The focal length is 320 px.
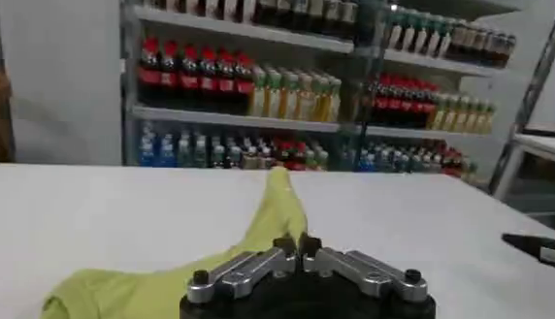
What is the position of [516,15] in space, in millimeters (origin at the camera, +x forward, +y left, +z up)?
(2064, -1546, 927)

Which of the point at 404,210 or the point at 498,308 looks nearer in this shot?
the point at 498,308

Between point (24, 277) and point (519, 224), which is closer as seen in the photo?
point (24, 277)

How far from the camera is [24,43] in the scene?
4.980 feet

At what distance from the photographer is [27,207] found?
425mm

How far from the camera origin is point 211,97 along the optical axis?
1.319m

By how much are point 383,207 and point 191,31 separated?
127.0 cm

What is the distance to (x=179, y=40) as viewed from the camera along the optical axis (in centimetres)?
148.6

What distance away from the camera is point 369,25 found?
4.327ft

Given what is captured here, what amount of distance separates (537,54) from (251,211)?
104.06 inches

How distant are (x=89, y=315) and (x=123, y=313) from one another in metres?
0.027

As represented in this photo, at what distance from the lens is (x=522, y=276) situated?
0.449 metres

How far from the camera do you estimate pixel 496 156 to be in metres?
2.440

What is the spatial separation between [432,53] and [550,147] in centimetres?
71.2

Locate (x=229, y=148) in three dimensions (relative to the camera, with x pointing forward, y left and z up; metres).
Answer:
(1.421, 0.212, 0.047)

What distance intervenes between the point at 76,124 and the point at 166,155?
753 millimetres

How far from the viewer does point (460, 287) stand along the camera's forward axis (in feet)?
1.330

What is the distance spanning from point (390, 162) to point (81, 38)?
1.677 metres

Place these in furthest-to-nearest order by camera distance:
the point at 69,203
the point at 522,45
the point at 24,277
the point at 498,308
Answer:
the point at 522,45
the point at 69,203
the point at 498,308
the point at 24,277

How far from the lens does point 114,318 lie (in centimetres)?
27.8

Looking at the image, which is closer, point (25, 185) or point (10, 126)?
point (25, 185)

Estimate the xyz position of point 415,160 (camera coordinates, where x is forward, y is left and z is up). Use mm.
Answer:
(1727, -748, -6)

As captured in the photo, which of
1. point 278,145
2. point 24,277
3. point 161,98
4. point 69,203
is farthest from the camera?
point 278,145
